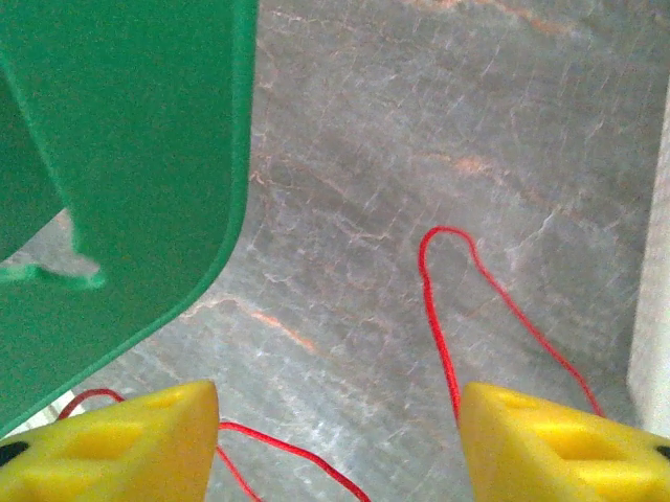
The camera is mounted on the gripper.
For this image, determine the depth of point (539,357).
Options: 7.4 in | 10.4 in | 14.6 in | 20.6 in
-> 10.4 in
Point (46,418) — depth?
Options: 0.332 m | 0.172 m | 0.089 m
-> 0.332 m
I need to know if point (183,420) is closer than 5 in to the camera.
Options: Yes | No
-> Yes
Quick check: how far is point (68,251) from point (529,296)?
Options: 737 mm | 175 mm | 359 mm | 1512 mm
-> 359 mm
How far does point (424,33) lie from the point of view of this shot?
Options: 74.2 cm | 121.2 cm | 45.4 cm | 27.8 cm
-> 27.8 cm
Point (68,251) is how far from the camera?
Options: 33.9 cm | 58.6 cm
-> 33.9 cm
